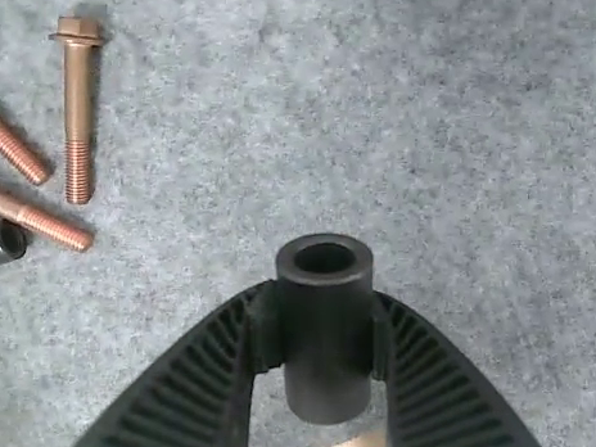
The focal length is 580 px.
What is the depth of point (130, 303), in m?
0.26
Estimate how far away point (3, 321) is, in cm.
26.1
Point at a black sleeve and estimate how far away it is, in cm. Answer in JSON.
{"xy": [324, 344], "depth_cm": 11.9}
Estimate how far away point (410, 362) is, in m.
0.11
